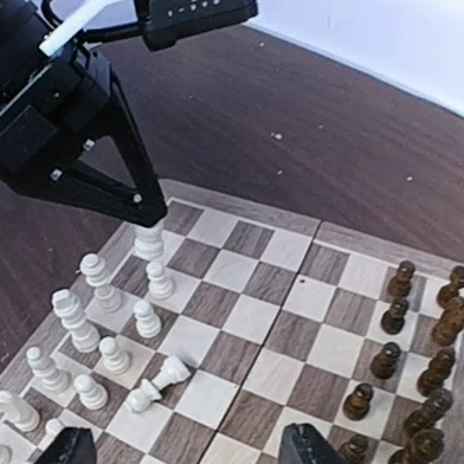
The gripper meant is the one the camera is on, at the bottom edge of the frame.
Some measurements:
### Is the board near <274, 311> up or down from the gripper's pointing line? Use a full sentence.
In gripper coordinates, pointing straight at the board near <274, 311> requires the gripper to move down.

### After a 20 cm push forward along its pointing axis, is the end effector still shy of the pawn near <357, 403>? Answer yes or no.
no

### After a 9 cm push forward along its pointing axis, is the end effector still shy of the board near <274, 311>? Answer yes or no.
yes

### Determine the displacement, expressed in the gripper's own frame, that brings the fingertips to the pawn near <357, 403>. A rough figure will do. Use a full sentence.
The fingertips will meet the pawn near <357, 403> after a gripper-frame move of 9 cm right, 10 cm down and 10 cm forward.

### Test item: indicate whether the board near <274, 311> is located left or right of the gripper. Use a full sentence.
The board near <274, 311> lies to the gripper's right.

